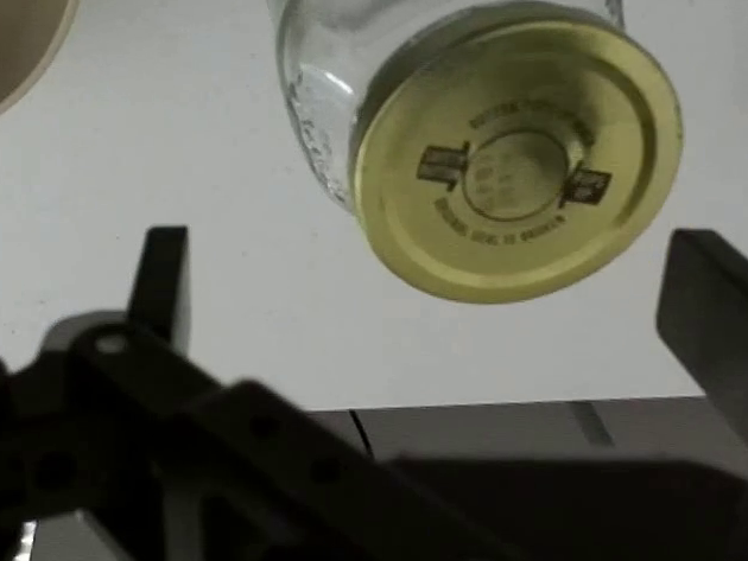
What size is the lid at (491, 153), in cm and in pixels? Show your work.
Real size ≈ 6.1 cm
Edge pixels: (356, 153), (679, 153)
Apparent size = 679 − 356 = 323 px
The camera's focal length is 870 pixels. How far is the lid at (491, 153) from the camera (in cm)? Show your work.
Distance = focal length × real size / apparent size = 870 × 6.1 / 323 = 16.4 cm
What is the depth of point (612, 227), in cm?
17.1
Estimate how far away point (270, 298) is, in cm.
40.0
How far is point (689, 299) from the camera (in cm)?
15.1
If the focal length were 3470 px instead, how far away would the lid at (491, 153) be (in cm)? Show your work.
Distance = focal length × real size / apparent size = 3470 × 6.1 / 323 = 65.5 cm
